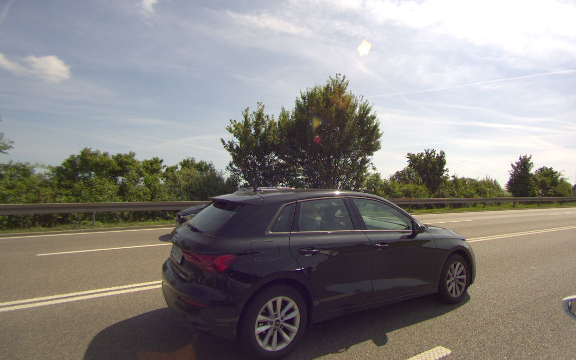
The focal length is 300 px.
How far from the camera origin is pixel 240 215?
2.37 m

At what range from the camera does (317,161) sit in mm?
17978

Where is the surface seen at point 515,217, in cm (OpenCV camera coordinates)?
(1125, 167, 1475)

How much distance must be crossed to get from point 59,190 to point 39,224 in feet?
4.80

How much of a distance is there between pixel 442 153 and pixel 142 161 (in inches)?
875

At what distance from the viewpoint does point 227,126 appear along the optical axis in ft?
55.3

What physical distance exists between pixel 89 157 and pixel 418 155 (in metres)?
23.2

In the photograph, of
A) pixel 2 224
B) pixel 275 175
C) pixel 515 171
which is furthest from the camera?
pixel 515 171

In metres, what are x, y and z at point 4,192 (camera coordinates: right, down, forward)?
(-10.40, 0.35, 10.73)

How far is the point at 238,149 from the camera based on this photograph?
15.5 meters

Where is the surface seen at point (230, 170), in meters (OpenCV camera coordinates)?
(-3.20, -0.62, 15.72)

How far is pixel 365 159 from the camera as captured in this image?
66.1ft

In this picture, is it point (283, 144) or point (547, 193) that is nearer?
point (283, 144)

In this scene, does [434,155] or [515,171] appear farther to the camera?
[515,171]

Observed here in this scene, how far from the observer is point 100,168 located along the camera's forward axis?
43.2 feet

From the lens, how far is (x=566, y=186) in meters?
34.5

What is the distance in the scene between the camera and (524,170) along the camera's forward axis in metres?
30.6

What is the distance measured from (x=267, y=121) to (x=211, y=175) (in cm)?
406

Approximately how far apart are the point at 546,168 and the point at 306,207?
40.4 m

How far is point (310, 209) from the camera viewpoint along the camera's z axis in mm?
2984

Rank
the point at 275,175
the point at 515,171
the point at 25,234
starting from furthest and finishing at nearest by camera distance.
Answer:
the point at 515,171 → the point at 275,175 → the point at 25,234

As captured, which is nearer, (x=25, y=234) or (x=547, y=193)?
(x=25, y=234)

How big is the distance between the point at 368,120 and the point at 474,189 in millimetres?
13530
